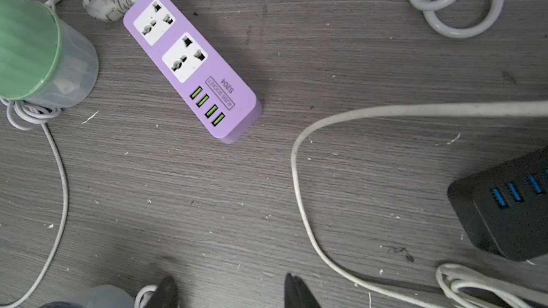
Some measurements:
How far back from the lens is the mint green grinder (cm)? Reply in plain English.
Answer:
I'd estimate 21.1 cm.
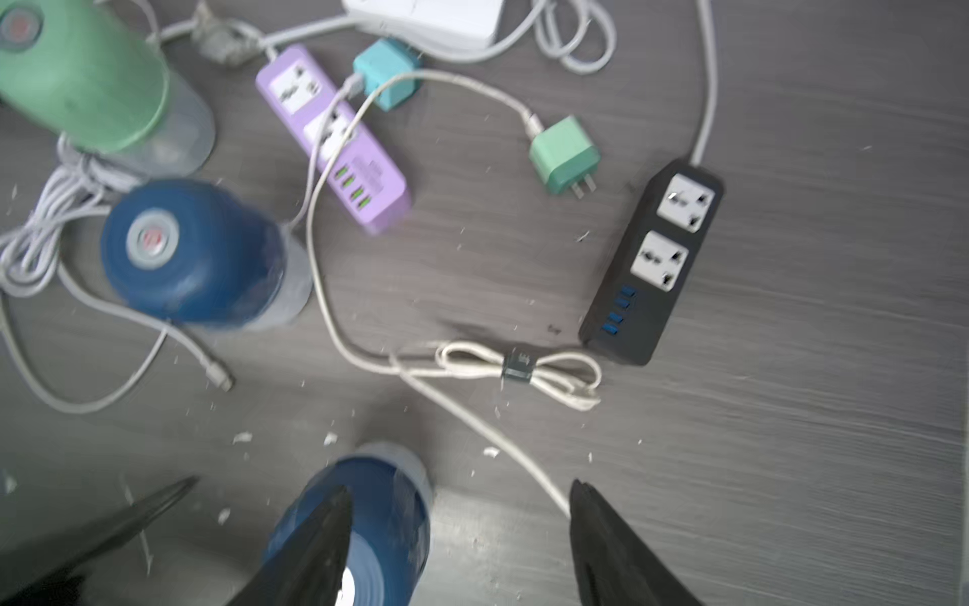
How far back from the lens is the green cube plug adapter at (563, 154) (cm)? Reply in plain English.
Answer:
I'd estimate 28.0 cm.
